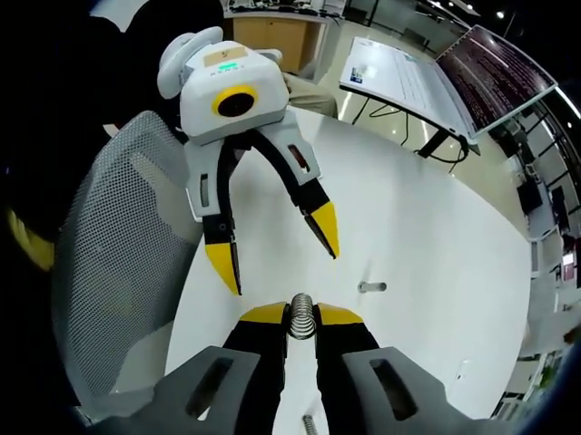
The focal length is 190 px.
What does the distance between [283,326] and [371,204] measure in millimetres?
269

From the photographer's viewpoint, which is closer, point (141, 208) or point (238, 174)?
point (141, 208)

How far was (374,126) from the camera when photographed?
1.45 meters

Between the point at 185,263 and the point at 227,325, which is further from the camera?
the point at 185,263

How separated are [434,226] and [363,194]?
16.6 cm

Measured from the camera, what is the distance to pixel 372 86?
22.0 cm

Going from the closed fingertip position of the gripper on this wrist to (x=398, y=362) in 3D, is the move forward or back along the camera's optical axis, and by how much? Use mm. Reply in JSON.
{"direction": "back", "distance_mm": 80}

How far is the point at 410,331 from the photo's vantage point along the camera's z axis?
239 millimetres

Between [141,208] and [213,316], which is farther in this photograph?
[213,316]

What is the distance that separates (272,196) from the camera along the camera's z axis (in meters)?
0.29

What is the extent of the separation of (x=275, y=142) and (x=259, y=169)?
16.8cm

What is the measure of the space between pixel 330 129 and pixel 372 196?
163 mm

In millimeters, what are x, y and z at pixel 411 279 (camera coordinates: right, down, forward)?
(189, 97, 269)

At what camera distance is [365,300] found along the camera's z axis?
0.827 ft

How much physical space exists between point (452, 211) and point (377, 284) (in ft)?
0.96

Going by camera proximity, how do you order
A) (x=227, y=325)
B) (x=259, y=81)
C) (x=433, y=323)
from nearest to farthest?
(x=259, y=81) → (x=227, y=325) → (x=433, y=323)

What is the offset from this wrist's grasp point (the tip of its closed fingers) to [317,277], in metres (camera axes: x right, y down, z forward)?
(0.023, 0.016, 0.131)

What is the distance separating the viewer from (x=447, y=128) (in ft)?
0.69

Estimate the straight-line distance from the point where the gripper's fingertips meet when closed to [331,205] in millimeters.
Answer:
84

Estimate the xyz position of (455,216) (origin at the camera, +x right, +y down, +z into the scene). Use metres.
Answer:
(0.354, -0.012, 0.326)

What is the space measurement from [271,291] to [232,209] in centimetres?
13.2

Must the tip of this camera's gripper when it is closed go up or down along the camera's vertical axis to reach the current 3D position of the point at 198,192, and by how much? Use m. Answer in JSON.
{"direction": "up", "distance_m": 0.084}

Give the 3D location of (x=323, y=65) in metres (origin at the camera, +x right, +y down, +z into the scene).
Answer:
(0.284, -1.724, 1.593)

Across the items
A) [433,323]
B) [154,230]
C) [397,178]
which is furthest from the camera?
[397,178]

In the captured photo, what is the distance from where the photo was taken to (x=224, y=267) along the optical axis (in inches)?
5.54

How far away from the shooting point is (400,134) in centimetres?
147.2

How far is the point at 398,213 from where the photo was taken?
1.005 ft
